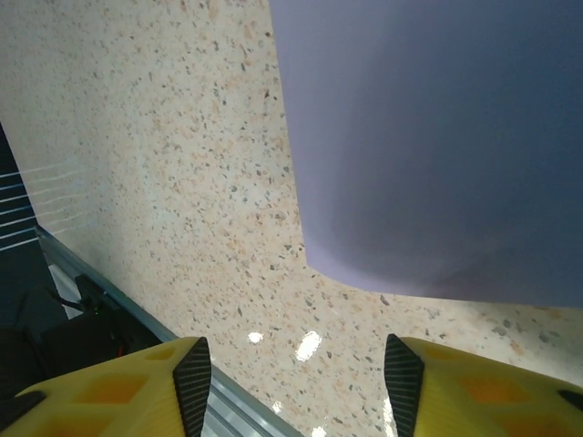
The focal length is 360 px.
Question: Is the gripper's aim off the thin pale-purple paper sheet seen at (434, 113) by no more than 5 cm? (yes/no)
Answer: no

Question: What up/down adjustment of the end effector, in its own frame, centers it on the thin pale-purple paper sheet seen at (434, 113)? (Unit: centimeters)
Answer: up 5.7 cm

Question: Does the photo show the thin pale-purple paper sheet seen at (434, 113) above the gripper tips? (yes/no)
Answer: yes

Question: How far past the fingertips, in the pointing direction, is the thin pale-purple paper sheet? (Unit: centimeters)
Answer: 2.5 cm

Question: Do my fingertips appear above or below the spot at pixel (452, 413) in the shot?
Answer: above

